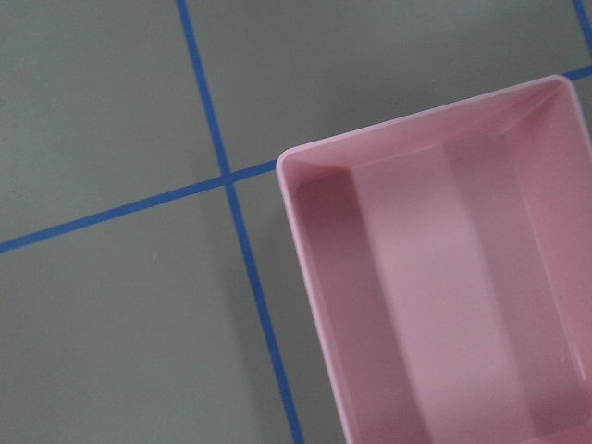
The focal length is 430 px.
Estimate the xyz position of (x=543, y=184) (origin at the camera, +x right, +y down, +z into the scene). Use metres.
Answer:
(0.235, -0.038, 0.408)

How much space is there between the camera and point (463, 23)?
45.8 centimetres

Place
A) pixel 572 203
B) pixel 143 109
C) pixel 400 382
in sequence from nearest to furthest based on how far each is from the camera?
pixel 572 203, pixel 400 382, pixel 143 109

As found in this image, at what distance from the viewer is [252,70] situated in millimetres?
453

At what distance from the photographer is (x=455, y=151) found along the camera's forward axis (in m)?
0.440

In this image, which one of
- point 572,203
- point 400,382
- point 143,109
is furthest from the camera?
point 143,109

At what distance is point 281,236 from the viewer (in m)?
0.435

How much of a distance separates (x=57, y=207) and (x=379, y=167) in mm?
331

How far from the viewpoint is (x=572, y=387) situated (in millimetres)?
414

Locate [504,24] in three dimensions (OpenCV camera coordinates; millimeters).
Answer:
(222, -214, 458)

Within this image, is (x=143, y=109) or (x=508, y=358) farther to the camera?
(x=143, y=109)

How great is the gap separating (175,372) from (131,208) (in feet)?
0.556

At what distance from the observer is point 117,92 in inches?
17.76

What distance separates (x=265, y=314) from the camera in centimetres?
42.8

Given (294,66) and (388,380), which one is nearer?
(388,380)

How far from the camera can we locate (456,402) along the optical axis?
41.7 centimetres

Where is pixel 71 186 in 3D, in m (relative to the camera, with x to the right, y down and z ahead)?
(-0.231, -0.039, 0.441)

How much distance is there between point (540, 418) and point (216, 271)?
1.135 feet

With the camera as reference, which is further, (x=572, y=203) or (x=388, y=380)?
(x=388, y=380)

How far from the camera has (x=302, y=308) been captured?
16.82 inches

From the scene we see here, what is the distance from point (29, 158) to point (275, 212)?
0.261 meters

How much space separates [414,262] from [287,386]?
17.5cm

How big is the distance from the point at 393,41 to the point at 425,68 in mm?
45
